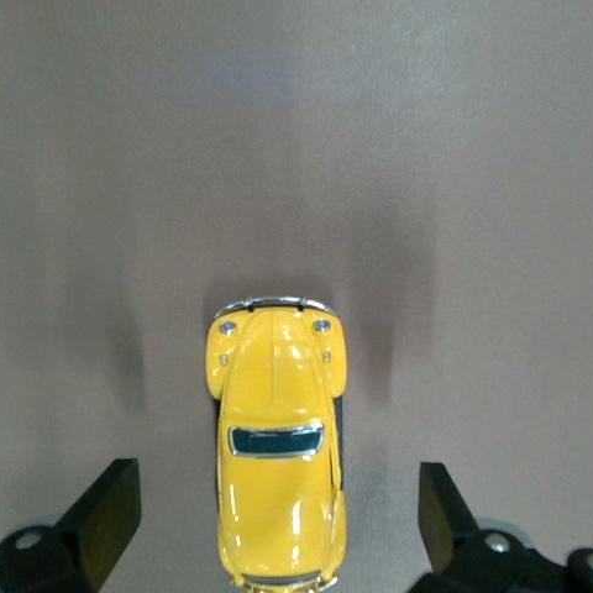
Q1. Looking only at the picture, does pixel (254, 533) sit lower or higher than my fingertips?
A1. lower

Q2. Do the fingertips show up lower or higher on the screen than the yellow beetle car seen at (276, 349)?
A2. lower

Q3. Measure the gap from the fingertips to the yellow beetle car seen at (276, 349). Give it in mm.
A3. roughly 47 mm

